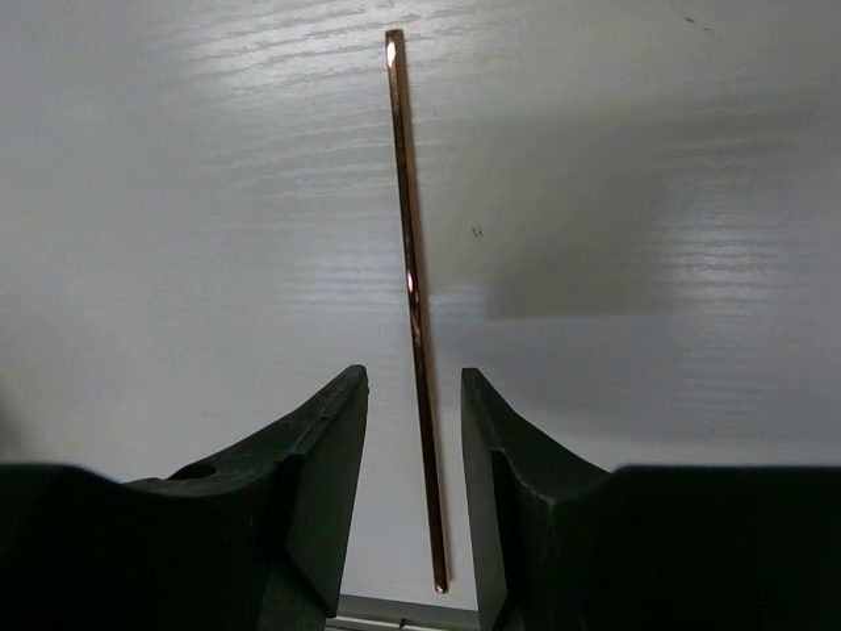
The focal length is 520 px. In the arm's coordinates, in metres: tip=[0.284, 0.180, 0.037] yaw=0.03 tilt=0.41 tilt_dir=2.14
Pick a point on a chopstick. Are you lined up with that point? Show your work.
Chopstick: pixel (414, 291)
Going straight down, the gripper lands at: (432, 332)
Gap right in the picture ~ -0.006 m
Gap up in the picture ~ 0.015 m
Picture right, in the arm's axes = (cos(yaw), sin(yaw)) = (cos(0.03), sin(0.03)) = (1.000, 0.030)
Picture up, in the arm's axes = (-sin(yaw), cos(yaw)) = (-0.030, 1.000)
Move = gap right * picture right + gap up * picture up = -0.006 * (1.000, 0.030) + 0.015 * (-0.030, 1.000) = (-0.006, 0.015) m
New position = tip + move = (0.284, 0.180) + (-0.006, 0.015) = (0.278, 0.195) m
Distance to move = sqrt((-0.006)**2 + 0.015**2) = 0.016 m
Lined up (within 0.02 m)? 0.016 < 0.02, so yes
